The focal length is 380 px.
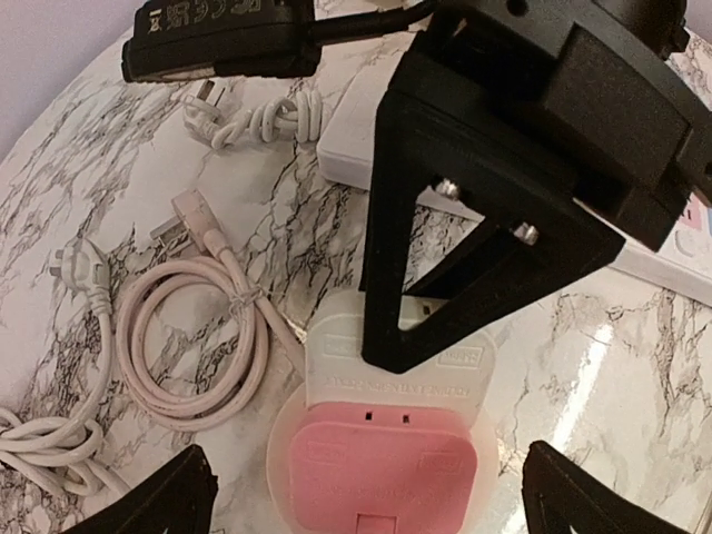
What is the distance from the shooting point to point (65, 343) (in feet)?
0.66

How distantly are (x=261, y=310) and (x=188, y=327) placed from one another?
0.172 ft

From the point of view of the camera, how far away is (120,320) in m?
0.19

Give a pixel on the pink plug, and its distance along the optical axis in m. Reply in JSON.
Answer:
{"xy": [378, 467], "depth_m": 0.116}

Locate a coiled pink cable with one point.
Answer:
(188, 345)

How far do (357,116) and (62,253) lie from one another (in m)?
0.22

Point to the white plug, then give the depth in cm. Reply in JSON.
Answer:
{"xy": [85, 268], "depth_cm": 19.4}

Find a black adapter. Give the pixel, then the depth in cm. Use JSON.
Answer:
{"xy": [213, 38], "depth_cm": 7.1}

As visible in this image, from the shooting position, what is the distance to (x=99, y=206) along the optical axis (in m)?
0.24

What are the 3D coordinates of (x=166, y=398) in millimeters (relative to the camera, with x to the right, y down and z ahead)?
(-107, 68, 178)

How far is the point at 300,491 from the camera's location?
0.12 metres

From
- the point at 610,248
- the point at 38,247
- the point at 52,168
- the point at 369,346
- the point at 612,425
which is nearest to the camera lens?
the point at 610,248

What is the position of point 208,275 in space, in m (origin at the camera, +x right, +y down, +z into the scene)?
(-0.085, 0.000, 0.194)

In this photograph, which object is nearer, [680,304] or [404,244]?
[404,244]

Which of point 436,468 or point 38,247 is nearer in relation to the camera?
point 436,468

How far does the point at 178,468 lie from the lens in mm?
77

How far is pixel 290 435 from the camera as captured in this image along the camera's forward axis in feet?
0.48

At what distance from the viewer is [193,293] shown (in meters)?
0.21

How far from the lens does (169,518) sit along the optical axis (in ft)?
0.23

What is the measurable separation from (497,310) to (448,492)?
0.230 feet

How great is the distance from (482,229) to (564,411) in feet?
0.39
